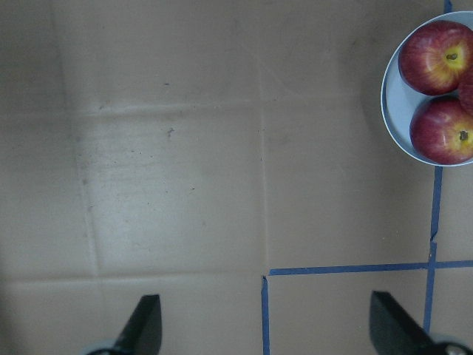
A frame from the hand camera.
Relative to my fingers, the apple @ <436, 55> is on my right.
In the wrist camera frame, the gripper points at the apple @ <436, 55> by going up.
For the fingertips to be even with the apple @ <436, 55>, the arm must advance 21 cm.
